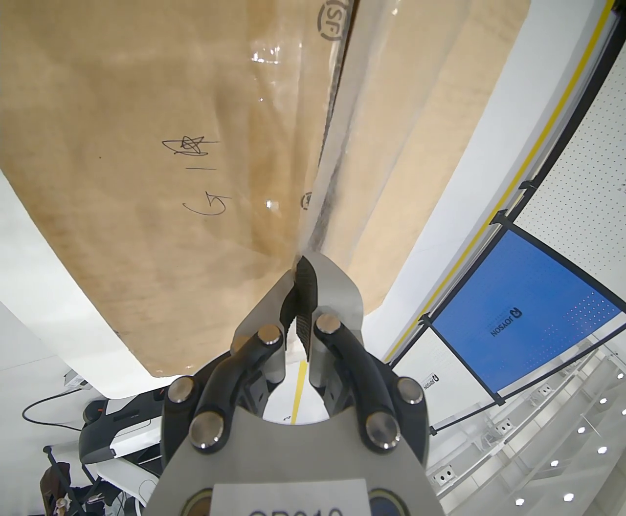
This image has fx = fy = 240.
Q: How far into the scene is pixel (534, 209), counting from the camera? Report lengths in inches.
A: 65.9in
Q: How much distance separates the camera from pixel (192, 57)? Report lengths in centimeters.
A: 7.3cm
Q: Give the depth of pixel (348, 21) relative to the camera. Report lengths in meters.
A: 0.073m
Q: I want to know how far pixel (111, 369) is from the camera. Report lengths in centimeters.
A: 40.0cm
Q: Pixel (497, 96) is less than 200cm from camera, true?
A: yes
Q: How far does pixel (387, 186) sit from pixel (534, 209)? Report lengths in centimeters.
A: 231.1cm
